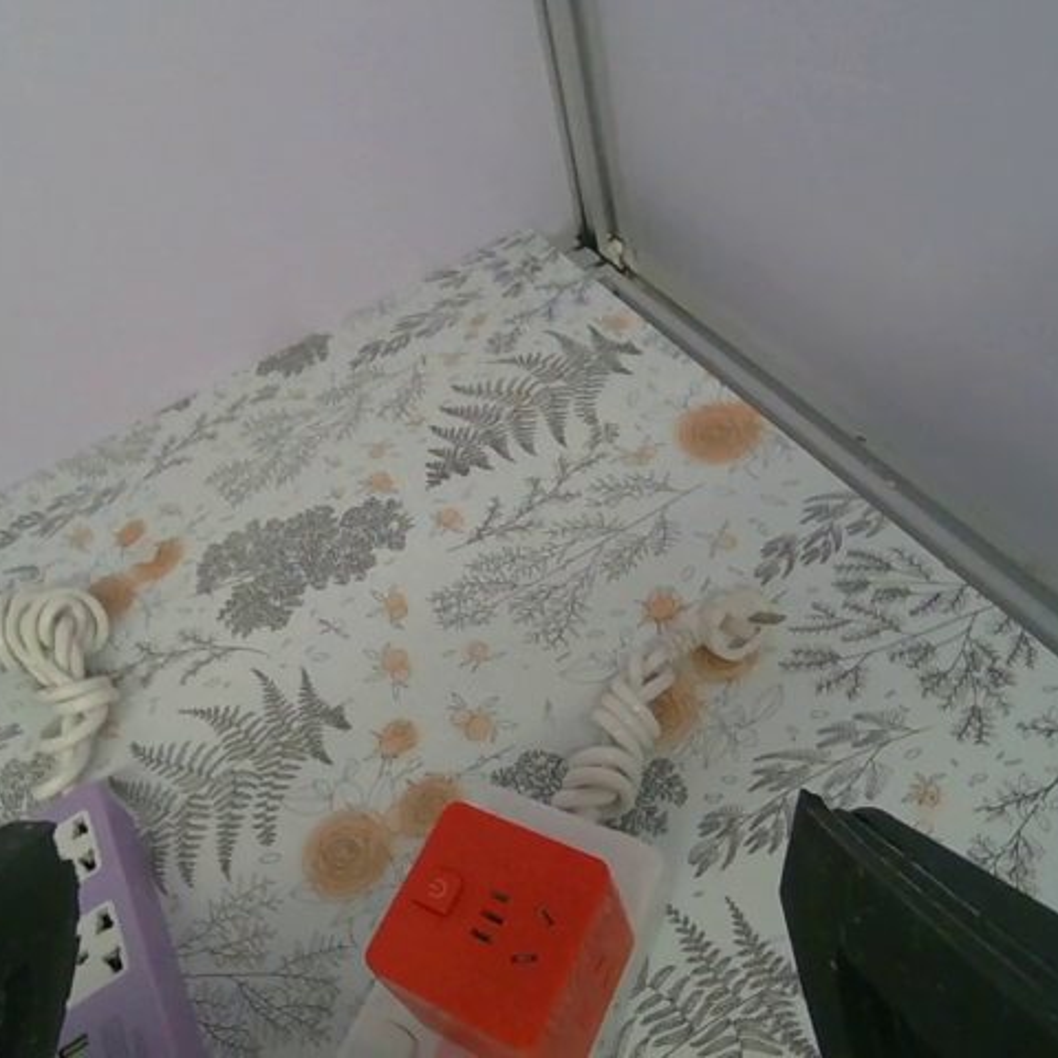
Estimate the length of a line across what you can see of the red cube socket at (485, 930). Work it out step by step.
Physical size ≈ 7.7 cm
Edge pixels: (402, 889), (613, 994)
Size in the image = √((613 − 402)² + (994 − 889)²) = 236 px
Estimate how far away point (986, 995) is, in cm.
6.8
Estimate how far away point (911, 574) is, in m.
0.42
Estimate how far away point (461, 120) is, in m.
0.63
